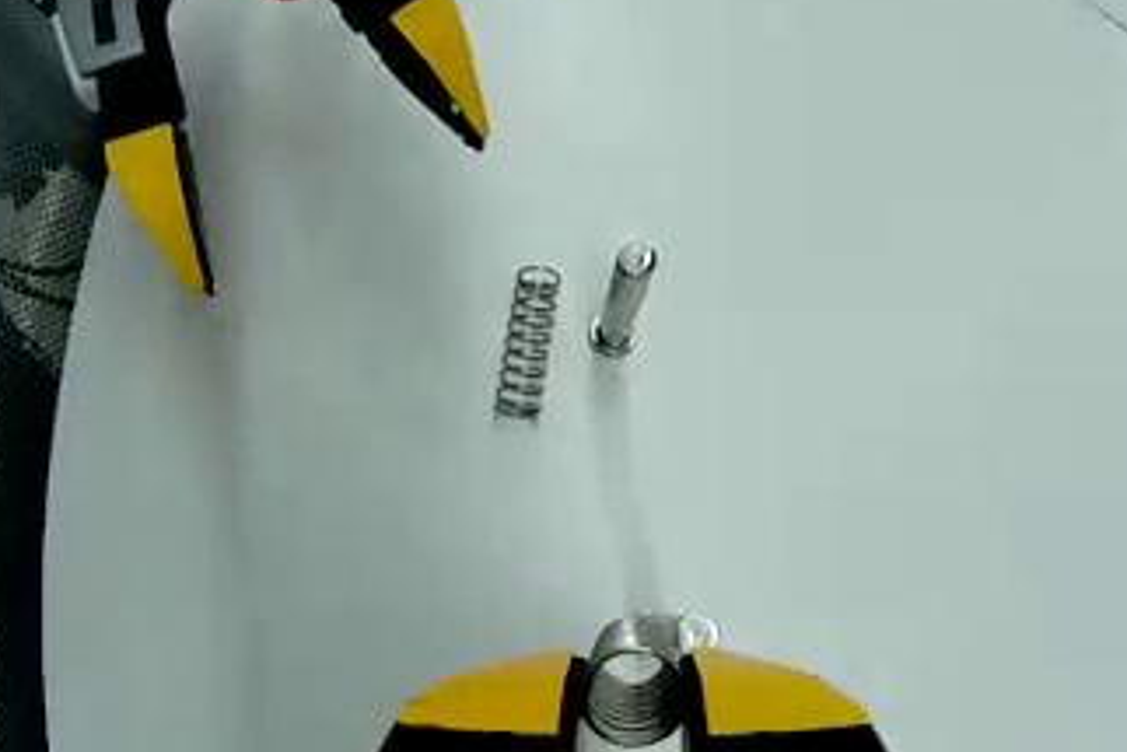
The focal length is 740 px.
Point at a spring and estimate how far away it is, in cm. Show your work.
Location: (533, 316)
Edge pixels: (516, 418), (541, 266)
Size in pixels = sqrt((541 - 516)**2 + (418 - 266)**2) = 154 px
Actual size ~ 5.4 cm
Depth = focal length * actual size / size in pixels = 740 * 5.4 / 154 = 25.9 cm
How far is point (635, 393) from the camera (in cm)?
25.3
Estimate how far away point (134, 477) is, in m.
0.210
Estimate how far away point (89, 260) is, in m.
0.240
